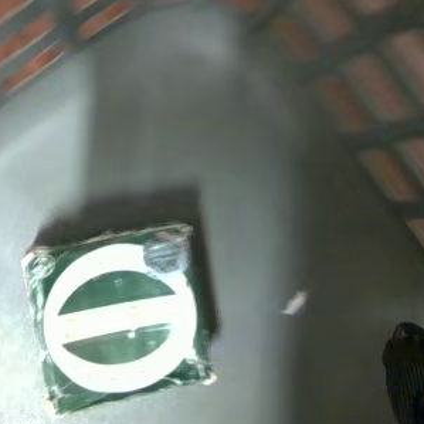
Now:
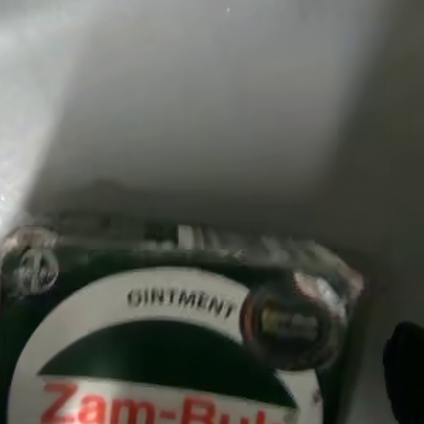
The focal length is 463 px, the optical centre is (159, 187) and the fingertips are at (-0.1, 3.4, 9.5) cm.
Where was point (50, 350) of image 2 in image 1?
[60, 302]
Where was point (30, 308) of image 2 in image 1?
[43, 285]
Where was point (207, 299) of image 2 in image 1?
[124, 256]
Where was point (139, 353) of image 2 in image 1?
[101, 291]
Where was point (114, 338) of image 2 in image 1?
[88, 287]
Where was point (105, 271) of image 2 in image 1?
[75, 257]
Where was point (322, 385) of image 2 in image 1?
[187, 277]
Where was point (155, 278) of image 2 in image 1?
[98, 253]
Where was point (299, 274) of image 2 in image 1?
[160, 232]
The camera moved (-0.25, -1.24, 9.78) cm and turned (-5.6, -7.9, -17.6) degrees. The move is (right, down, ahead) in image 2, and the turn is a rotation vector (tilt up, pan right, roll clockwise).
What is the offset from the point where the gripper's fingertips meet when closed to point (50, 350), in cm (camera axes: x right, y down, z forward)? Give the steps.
Same point in image 1: (60, 302)
Lens distortion: small
Without the rotation = (60, 302) rotated by (5.6, 7.9, 17.6) degrees = (103, 229)
Disparity in y = 229 - 350 = -121 px
Pixels from centre = 229 - 187 = 42 px
Depth = (focal length * move down - pixels from centre * move ahead) / disparity = (463 * (-1.24) - 42 * 9.78) / (-121) = (-574.12 - 410.76) / (-121) = -984.88 / (-121) = 8.1 cm
Right of the camera = (x - centre x) * depth / focal length = (50 - 159) * 8.1 / 463 = -1.9 cm
Down from the camera = (y - centre y) * depth / focal length = (350 - 187) * 8.1 / 463 = 2.9 cm
From the fingertips = (right, down, depth) - fingertips = (-1.9, 2.9, 8.1) - (-0.1, 3.4, 9.5) = (-1.8, -0.5, -1.4) cm
Would closing now pinch that exact spot? maybe
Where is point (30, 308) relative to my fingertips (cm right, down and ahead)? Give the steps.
Same point in image 1: (43, 285)
Lens distortion: small
Without the rotation = (43, 285) rotated by (5.6, 7.9, 17.6) degrees = (93, 209)
Disparity in y = 209 - 308 = -99 px
Pixels from centre = 209 - 187 = 22 px
Depth = (focal length * move down - pixels from centre * move ahead) / disparity = (463 * (-1.24) - 22 * 9.78) / (-99) = (-574.12 - 215.16) / (-99) = -789.28 / (-99) = 8.0 cm
Right of the camera = (x - centre x) * depth / focal length = (30 - 159) * 8.0 / 463 = -2.2 cm
Down from the camera = (y - centre y) * depth / focal length = (308 - 187) * 8.0 / 463 = 2.1 cm
From the fingertips = (right, down, depth) - fingertips = (-2.2, 2.1, 8.0) - (-0.1, 3.4, 9.5) = (-2.1, -1.3, -1.5) cm
Would closing now pinch that exact spot? no
